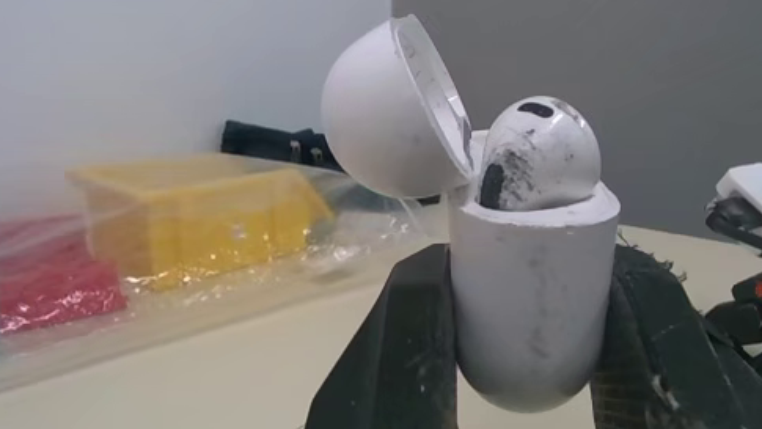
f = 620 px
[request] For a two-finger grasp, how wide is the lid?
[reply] roughly 17 millimeters
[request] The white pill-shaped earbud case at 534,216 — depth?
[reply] 70 millimeters or so.
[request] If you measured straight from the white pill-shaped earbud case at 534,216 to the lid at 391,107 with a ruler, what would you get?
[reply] They're about 20 millimeters apart.
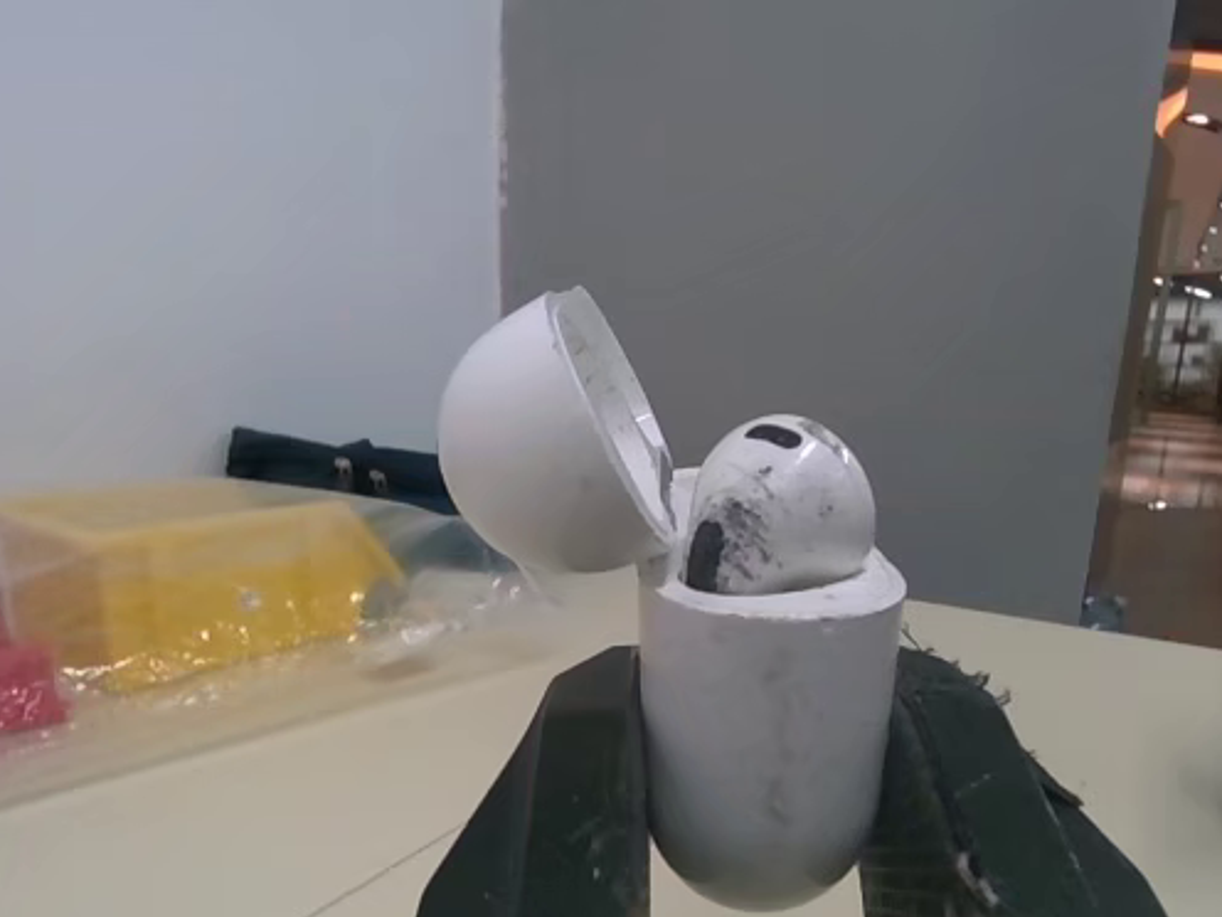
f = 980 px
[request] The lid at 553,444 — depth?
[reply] 70 millimeters or so.
